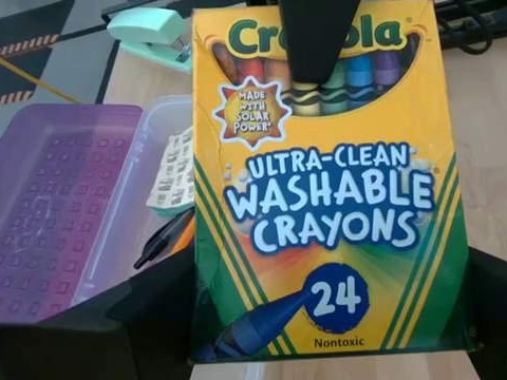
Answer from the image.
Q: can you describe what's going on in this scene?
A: a yellow and green box of crayons is held up close to the camera, with dark gripper parts around it. behind it on a light wood surface there's a clear container with a few items in it, a translucent purple piece beside it, and a mint green object near the top.
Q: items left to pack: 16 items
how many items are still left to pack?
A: there are 16 items left to pack.
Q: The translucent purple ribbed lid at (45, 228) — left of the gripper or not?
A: yes
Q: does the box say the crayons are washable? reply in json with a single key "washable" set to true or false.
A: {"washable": true}
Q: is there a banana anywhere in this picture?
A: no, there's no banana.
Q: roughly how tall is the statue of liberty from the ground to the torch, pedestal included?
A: it's about 93 meters tall, or roughly 305 feet.
